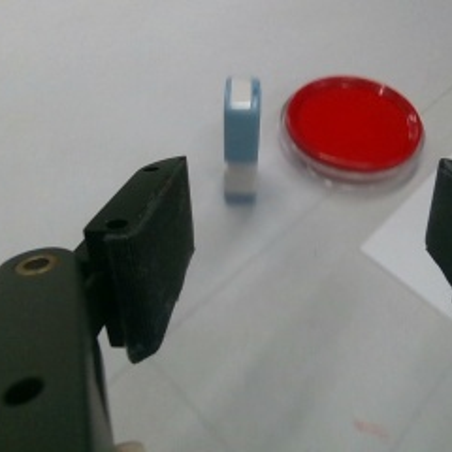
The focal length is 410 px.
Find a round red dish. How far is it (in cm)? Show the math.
Position in the image: (353, 121)
Edges: (285, 125), (420, 125)
Apparent size = 420 - 285 = 135 px
Physical size: about 7.5 cm
Depth = focal length * physical size / apparent size = 410 * 7.5 / 135 = 22.8 cm
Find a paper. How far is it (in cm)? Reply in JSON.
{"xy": [394, 245], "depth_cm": 19.6}
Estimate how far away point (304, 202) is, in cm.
20.8
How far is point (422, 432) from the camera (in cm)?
15.1
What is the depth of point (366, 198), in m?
0.212
